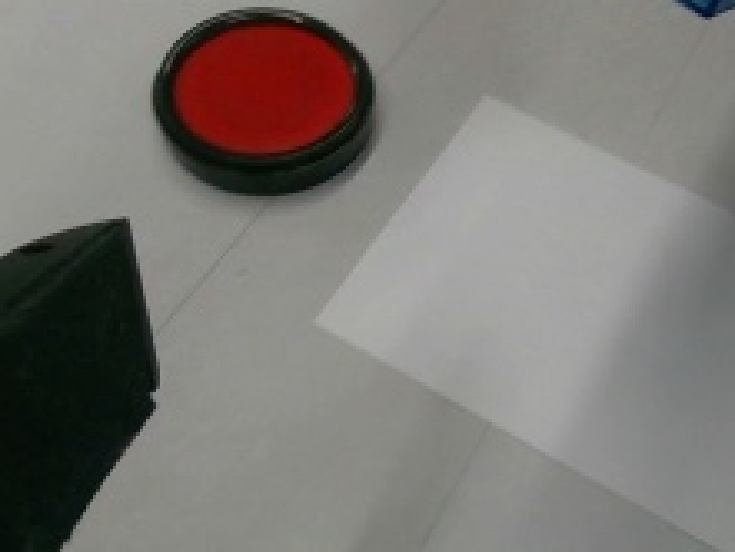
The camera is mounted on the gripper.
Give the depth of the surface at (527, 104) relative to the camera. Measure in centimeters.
25.0 cm
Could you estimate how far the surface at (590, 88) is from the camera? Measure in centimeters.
25.4 cm
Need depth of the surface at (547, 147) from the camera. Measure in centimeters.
24.0 cm
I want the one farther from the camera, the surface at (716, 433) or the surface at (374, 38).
the surface at (374, 38)
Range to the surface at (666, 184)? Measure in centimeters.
23.2 cm
